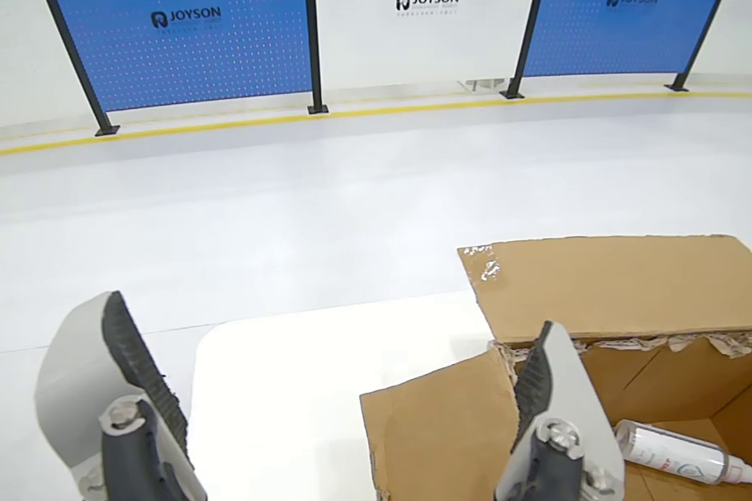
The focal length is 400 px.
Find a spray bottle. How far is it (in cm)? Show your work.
Location: (685, 458)
Edges: (684, 477), (695, 438)
Size in the image = sqrt((695 - 684)**2 + (477 - 438)**2) = 41 px
Actual size ~ 3.9 cm
Distance from the camera = focal length * actual size / size in the image = 400 * 3.9 / 41 = 38.0 cm
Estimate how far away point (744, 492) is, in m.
0.365
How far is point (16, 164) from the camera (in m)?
2.325
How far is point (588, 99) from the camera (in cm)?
278.0
